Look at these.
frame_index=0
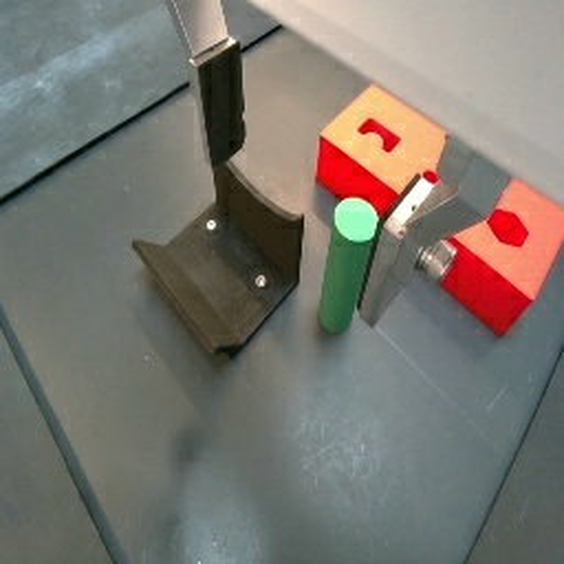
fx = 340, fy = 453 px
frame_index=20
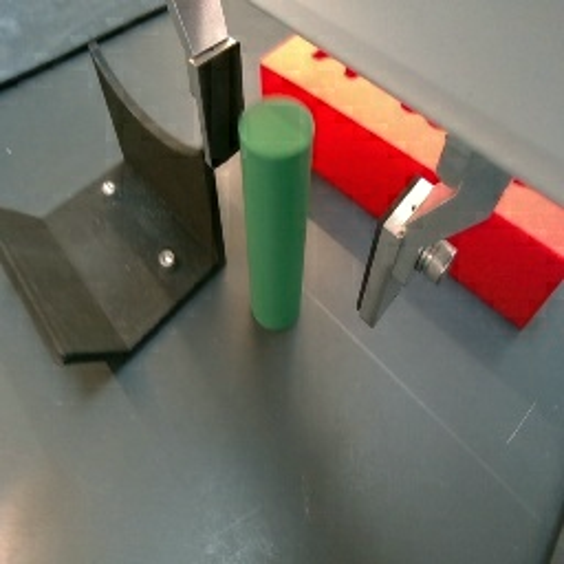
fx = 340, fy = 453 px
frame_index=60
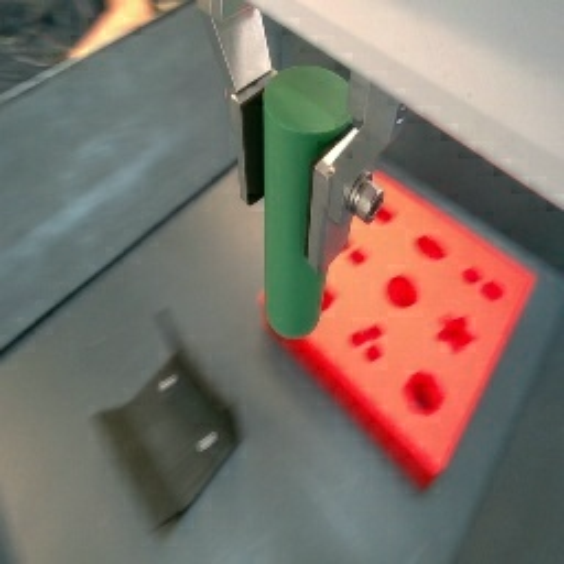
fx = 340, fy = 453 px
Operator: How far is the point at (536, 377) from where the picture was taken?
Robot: Approx. 15.6 inches.
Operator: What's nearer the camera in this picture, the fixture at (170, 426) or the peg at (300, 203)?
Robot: The peg.
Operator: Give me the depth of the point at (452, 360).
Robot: Approx. 14.1 inches.
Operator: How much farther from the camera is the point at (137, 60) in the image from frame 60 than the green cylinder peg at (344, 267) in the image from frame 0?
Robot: 10.9 inches.
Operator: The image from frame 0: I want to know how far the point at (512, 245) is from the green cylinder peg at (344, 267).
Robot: Approx. 7.3 inches.
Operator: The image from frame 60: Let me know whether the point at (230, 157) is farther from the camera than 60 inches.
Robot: Nope.
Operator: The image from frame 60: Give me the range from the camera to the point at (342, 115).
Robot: Approx. 4.7 inches.
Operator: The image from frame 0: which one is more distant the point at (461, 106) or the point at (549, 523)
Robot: The point at (549, 523).
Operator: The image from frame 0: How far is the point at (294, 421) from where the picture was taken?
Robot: Approx. 11.2 inches.
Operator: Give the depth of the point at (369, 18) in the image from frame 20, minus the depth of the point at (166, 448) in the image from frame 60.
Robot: -12.0 inches.
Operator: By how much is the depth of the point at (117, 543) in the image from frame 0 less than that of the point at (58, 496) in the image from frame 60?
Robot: 4.6 inches.
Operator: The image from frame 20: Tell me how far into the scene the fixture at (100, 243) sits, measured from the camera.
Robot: Approx. 9.4 inches.
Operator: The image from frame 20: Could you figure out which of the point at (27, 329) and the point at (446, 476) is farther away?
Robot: The point at (27, 329).
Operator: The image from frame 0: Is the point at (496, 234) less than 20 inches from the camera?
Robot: Yep.
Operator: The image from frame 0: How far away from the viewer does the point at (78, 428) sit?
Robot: Approx. 11.0 inches.
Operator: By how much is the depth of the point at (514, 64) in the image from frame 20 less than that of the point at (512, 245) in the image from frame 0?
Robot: 10.6 inches.
